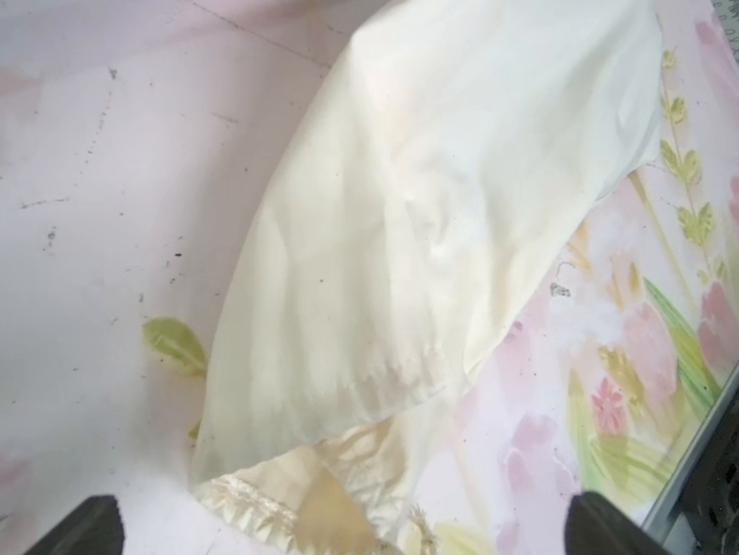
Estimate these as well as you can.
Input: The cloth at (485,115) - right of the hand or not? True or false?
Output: true
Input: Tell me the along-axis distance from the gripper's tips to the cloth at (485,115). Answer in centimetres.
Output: about 13.3 cm
